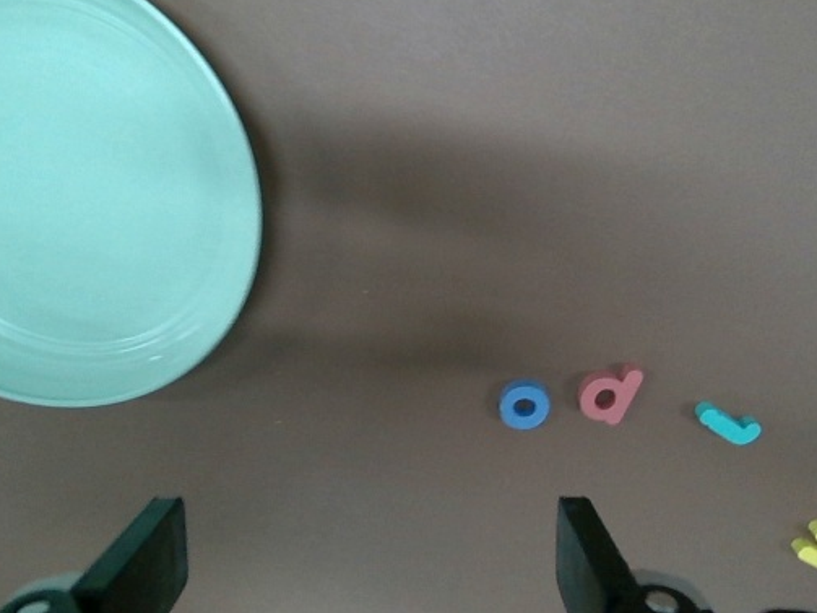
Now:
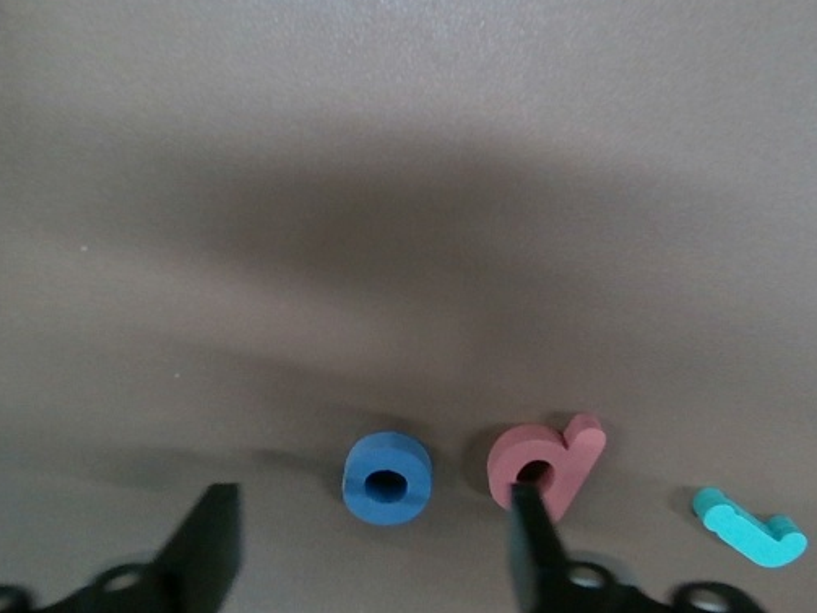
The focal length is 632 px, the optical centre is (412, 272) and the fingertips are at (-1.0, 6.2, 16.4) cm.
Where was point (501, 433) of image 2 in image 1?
[585, 375]
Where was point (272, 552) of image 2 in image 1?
[460, 444]
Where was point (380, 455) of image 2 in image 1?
[521, 391]
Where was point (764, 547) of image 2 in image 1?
[736, 433]
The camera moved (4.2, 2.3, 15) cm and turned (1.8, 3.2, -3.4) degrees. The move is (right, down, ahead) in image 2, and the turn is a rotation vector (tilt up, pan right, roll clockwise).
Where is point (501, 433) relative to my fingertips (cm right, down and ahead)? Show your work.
In image 1: (585, 375)
Lens distortion: small
Corrected for the turn = (585, 375) rotated by (-1.8, -3.2, 3.4) degrees = (542, 403)
Disparity in x = 542 - 501 = 41 px
Pixels from centre = 542 - 412 = 130 px
Depth = (focal length * move right - pixels from centre * move ahead) / disparity = (632 * 4.2 - 130 * 15) / 41 = (2654.4 - 1950) / 41 = 704.4 / 41 = 17.2 cm
Right of the camera = (x - centre x) * depth / focal length = (501 - 412) * 17.2 / 632 = 2.4 cm
Down from the camera = (y - centre y) * depth / focal length = (433 - 272) * 17.2 / 632 = 4.4 cm
From the fingertips = (right, down, depth) - fingertips = (2.4, 4.4, 17.2) - (-1.0, 6.2, 16.4) = (3.4, -1.8, 0.8) cm
Between the fingers? maybe
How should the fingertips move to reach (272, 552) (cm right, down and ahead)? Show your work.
In image 1: (460, 444)
Lens distortion: small
Corrected for the turn = (460, 444) rotated by (-1.8, -3.2, 3.4) degrees = (414, 467)
Disparity in x = 414 - 272 = 142 px
Pixels from centre = 414 - 412 = 2 px
Depth = (focal length * move right - pixels from centre * move ahead) / disparity = (632 * 4.2 - 2 * 15) / 142 = (2654.4 - 30) / 142 = 2624.4 / 142 = 18.5 cm
Right of the camera = (x - centre x) * depth / focal length = (272 - 412) * 18.5 / 632 = -4.1 cm
Down from the camera = (y - centre y) * depth / focal length = (552 - 272) * 18.5 / 632 = 8.2 cm
From the fingertips = (right, down, depth) - fingertips = (-4.1, 8.2, 18.5) - (-1.0, 6.2, 16.4) = (-3.1, 2.0, 2.1) cm
Between the fingers? no
